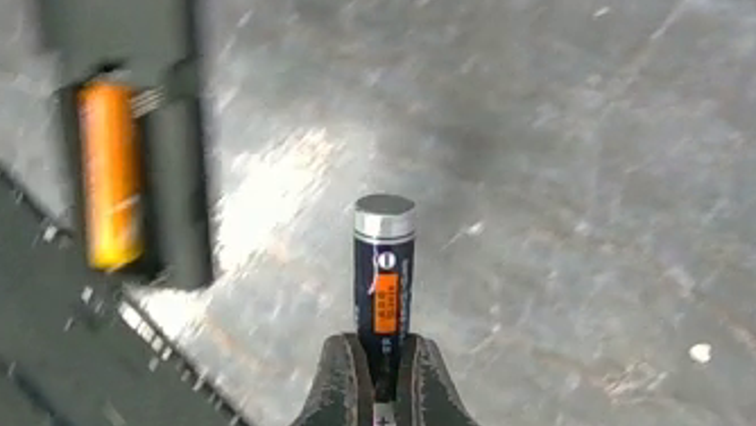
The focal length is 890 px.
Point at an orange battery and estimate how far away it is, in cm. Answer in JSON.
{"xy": [102, 103], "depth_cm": 19.6}
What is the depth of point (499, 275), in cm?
35.1
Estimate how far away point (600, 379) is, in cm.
34.6
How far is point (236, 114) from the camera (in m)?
0.368
